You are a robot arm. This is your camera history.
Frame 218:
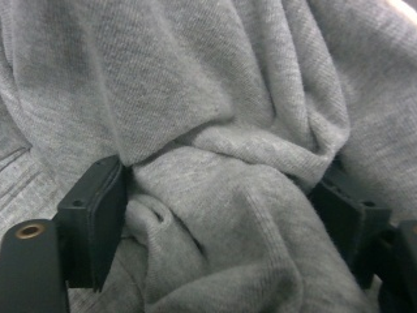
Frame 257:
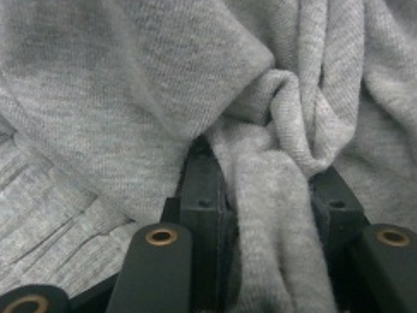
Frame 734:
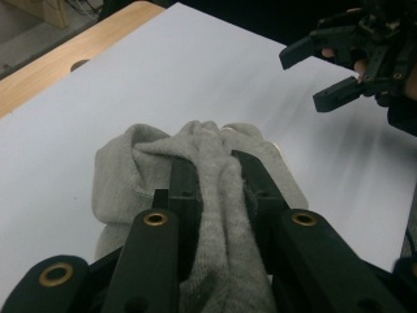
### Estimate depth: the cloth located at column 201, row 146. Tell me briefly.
Around 0.118 metres.

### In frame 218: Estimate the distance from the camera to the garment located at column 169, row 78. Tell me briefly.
Depth: 0.081 metres.

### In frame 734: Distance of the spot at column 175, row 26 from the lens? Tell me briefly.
0.532 metres or so.

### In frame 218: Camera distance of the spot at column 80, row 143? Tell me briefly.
Looks like 0.090 metres.

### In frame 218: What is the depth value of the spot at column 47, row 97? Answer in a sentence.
The camera is 0.085 metres from the spot at column 47, row 97.

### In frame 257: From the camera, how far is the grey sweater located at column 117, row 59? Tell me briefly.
Roughly 0.083 metres.

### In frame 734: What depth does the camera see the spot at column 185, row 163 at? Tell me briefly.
It's roughly 0.108 metres from the lens.

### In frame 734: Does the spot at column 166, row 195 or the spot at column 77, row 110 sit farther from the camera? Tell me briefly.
The spot at column 77, row 110 is farther.

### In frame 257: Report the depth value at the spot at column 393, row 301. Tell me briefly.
0.054 metres, roughly.

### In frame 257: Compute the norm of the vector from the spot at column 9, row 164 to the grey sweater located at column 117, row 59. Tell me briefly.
Just about 0.044 metres.

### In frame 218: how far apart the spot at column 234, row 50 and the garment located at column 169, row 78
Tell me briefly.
My estimate is 0.021 metres.

